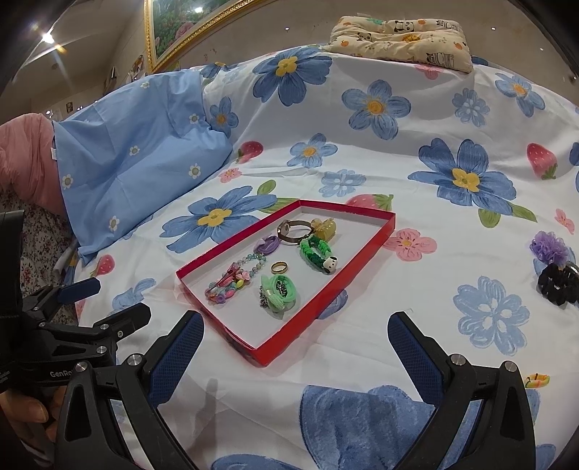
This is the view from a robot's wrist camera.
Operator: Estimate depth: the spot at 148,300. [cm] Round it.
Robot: About 23 cm.
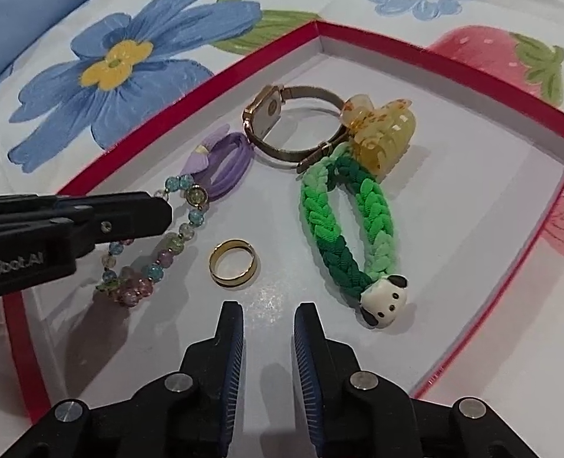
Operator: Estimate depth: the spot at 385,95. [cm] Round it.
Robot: About 21 cm.
